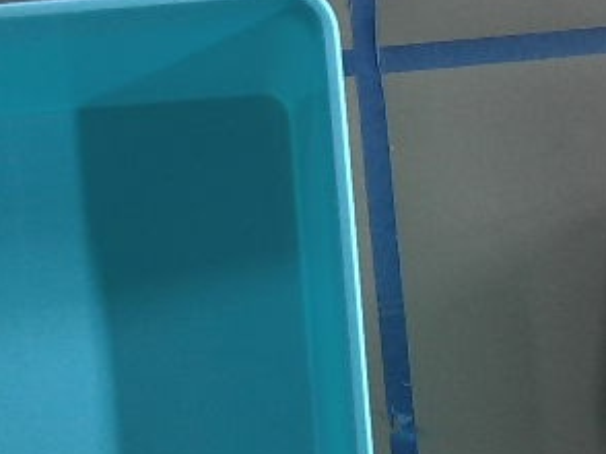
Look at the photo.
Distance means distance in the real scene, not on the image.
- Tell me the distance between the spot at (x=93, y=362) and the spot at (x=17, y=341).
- The distance is about 30 millimetres.
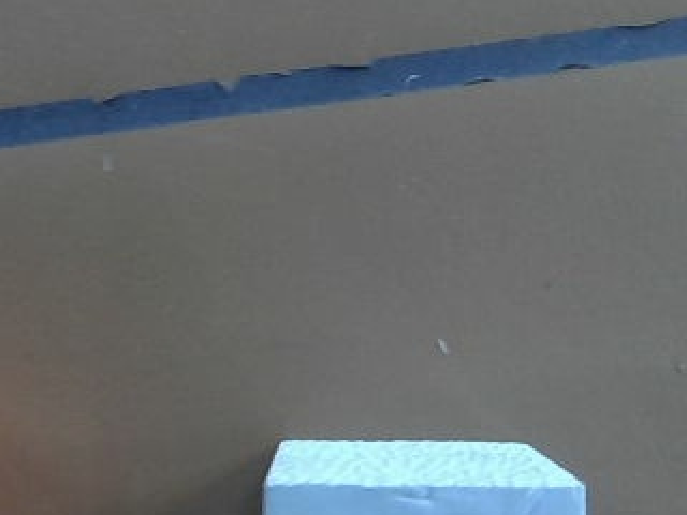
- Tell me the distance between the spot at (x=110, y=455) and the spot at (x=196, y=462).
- The distance is about 21 millimetres.
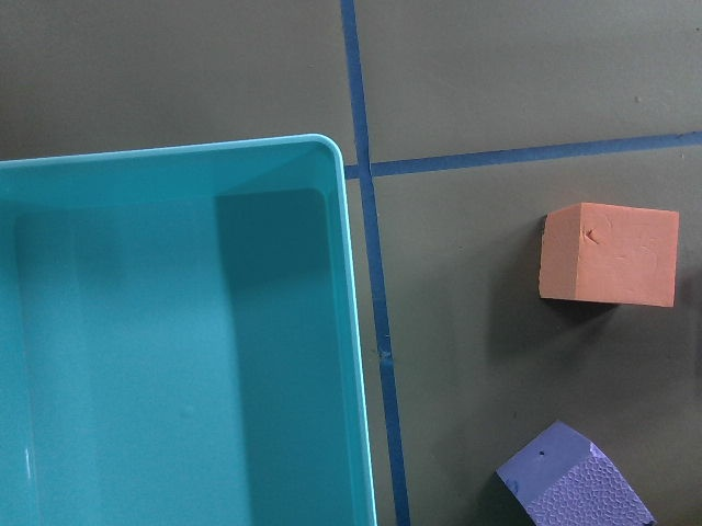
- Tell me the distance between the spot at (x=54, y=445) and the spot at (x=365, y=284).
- The distance is about 253 millimetres.
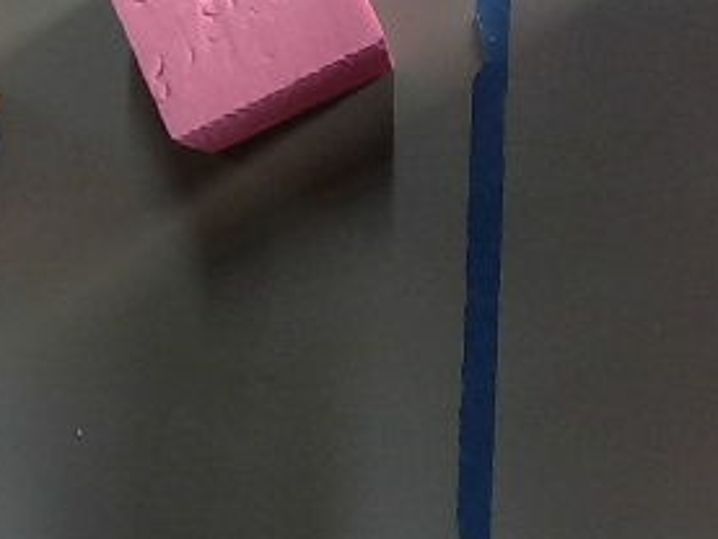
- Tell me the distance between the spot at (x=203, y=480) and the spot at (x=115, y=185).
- The distance is about 94 millimetres.
